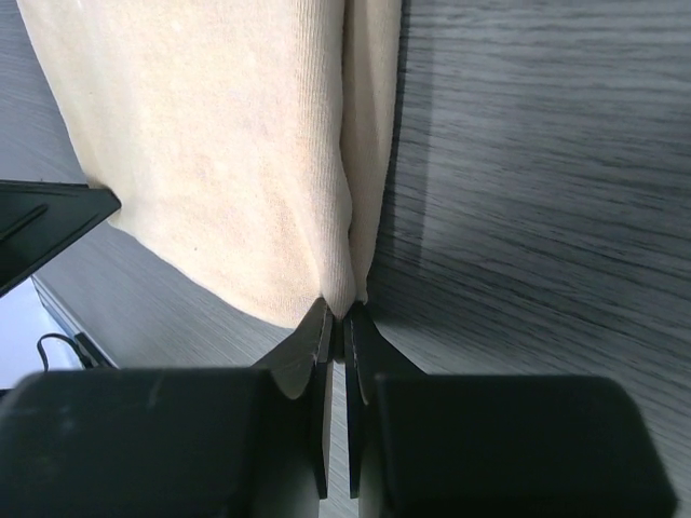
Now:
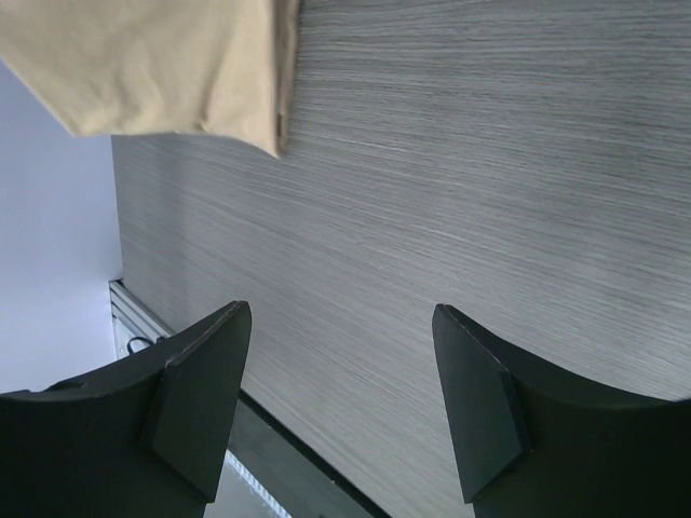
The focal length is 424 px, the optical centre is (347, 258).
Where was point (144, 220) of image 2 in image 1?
hidden
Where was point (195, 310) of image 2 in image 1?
[94, 306]
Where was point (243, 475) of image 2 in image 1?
hidden
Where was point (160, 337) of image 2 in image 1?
[78, 334]
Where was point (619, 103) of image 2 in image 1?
out of view
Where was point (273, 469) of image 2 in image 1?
hidden
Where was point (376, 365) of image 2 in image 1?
hidden
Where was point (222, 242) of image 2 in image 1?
hidden
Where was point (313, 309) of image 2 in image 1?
[189, 319]
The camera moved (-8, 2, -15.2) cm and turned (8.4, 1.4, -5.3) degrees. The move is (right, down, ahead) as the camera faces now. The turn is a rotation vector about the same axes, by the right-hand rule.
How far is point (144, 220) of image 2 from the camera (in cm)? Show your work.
Match in image 1: hidden, so can't triangulate
Depth ≈ 64.6 cm
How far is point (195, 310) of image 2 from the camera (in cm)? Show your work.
Match in image 1: (94, 306)
Lens distortion: small
Corrected for the turn = (94, 306) rotated by (-8.4, -1.4, 5.3) degrees = (67, 346)
Parallax in x = 67 - 195 = -128 px
Pixels from centre = 67 - 347 = -280 px
Depth = (focal length · move right - pixels from centre · move ahead) / parallax = (424 · (-8) - (-280) · (-15.2)) / (-128) = (-3392 - 4256) / (-128) = -7648 / (-128) = 59.8 cm
